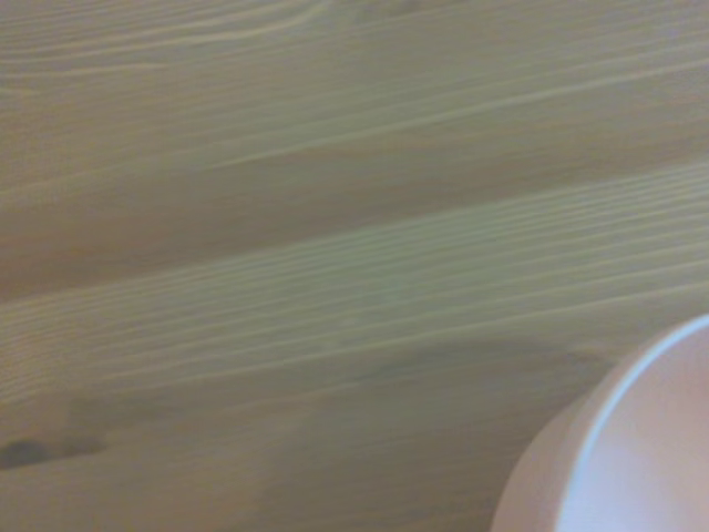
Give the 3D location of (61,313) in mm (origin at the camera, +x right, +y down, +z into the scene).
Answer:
(-99, 15, 234)

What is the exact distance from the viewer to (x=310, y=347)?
0.728ft

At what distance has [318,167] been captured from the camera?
0.798 ft

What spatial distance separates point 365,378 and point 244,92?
0.386 feet

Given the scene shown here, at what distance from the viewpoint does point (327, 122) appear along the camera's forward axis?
0.25 metres

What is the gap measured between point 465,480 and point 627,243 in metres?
0.09

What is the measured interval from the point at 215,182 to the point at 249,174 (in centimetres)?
1.3

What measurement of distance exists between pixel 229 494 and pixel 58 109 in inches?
6.27

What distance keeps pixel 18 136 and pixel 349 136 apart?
4.96 inches

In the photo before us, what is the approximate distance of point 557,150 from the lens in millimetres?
236

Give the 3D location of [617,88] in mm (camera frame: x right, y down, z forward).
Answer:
(93, -64, 241)

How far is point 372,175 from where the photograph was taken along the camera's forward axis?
23.9 cm

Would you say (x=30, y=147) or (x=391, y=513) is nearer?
(x=391, y=513)

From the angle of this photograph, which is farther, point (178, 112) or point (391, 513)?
point (178, 112)

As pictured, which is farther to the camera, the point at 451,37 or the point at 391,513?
the point at 451,37

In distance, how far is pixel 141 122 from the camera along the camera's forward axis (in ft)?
0.84

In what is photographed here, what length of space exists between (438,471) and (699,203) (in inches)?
4.82

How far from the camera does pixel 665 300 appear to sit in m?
0.22

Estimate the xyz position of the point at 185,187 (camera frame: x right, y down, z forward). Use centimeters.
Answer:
(-6.0, -2.9, 24.6)

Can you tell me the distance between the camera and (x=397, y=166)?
24.0 cm

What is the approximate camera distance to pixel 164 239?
0.24 meters
